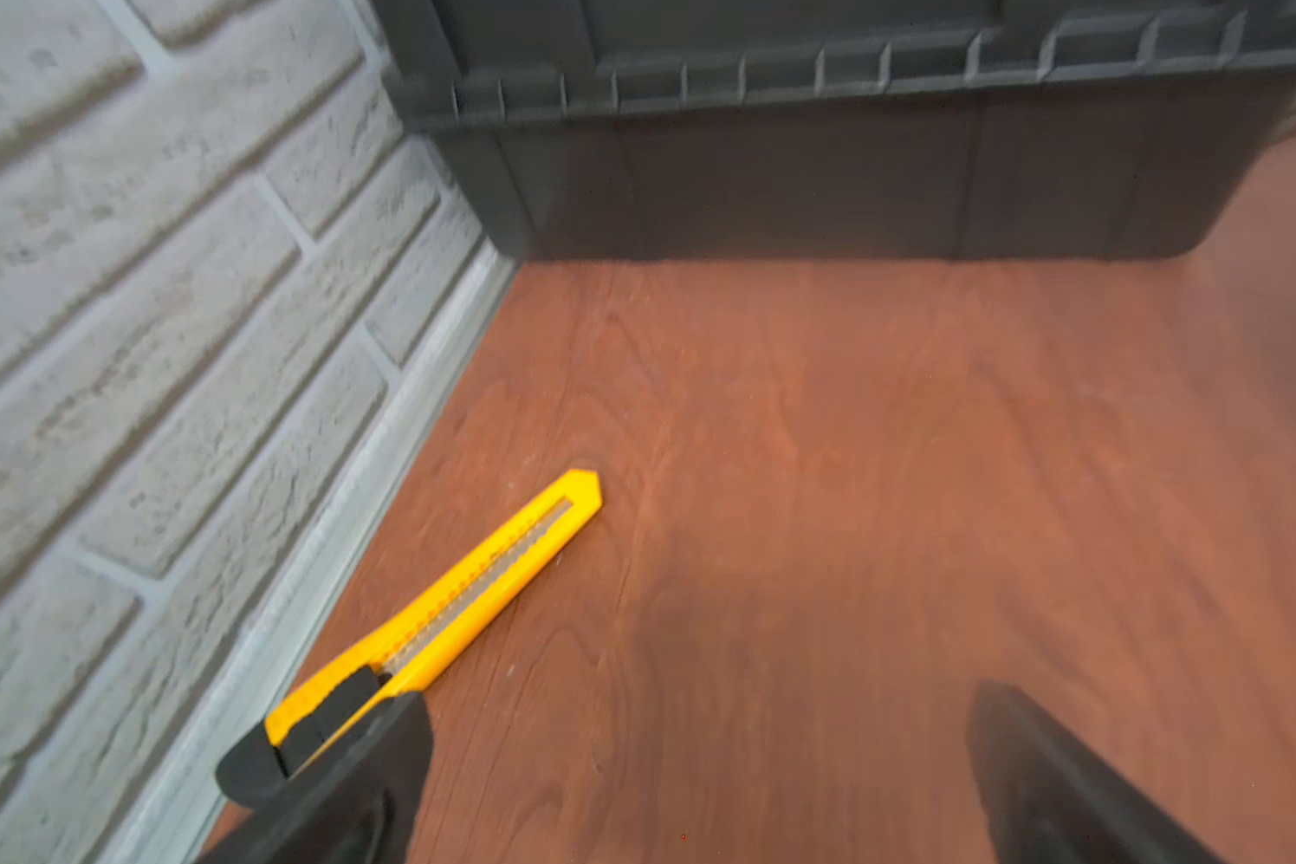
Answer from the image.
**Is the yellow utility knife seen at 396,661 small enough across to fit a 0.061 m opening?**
Yes.

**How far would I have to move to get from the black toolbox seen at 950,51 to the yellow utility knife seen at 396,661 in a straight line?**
0.317 m.

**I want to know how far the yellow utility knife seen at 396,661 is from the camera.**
0.232 m.

